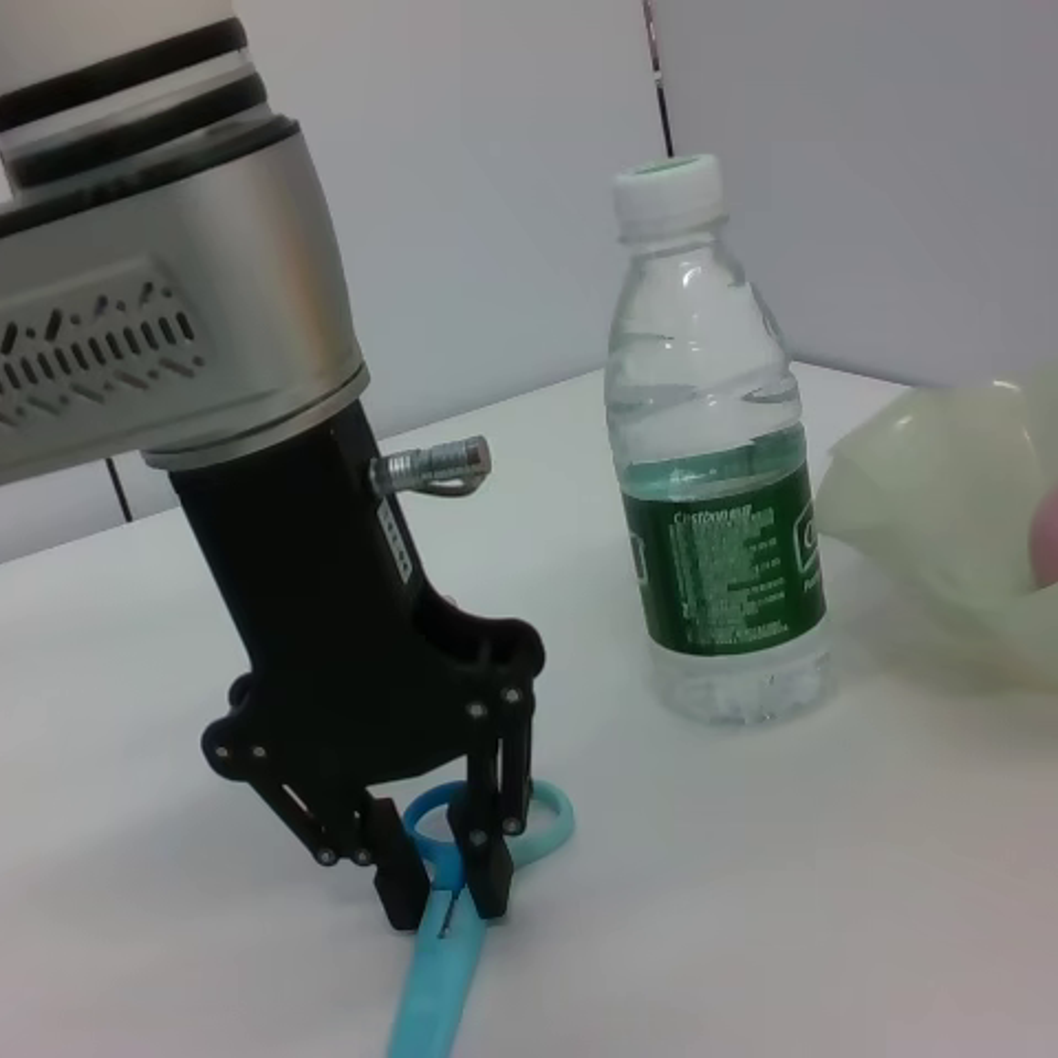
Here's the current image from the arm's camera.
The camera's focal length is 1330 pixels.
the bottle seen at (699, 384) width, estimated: 2.3 inches
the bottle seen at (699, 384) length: 7.1 inches
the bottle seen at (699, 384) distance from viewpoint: 15.7 inches
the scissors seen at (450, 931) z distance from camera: 14.3 inches
